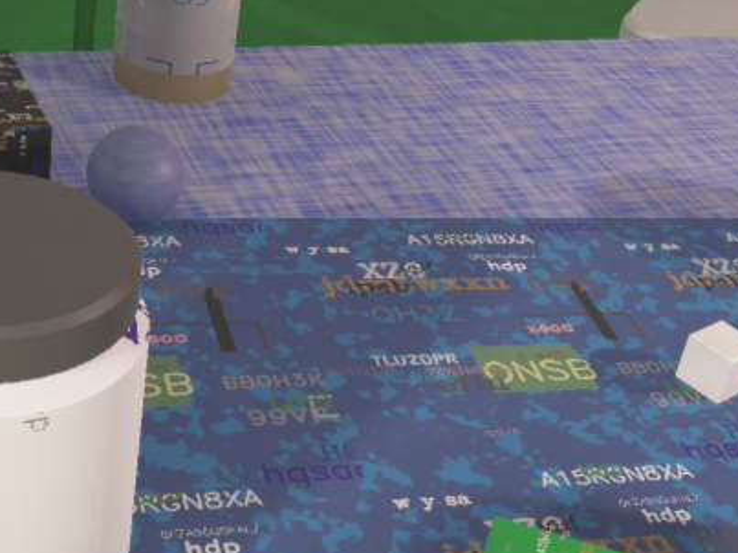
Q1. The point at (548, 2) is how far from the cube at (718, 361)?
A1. 2327 mm or so.

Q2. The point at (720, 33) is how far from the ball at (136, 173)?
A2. 1003 mm or so.

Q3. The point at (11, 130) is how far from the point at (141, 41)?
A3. 114 mm or so.

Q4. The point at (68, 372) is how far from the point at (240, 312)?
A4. 233 mm or so.

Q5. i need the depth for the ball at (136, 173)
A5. Looks like 554 mm.

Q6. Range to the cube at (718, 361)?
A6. 532 mm.

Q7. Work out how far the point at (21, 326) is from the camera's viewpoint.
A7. Approximately 292 mm.

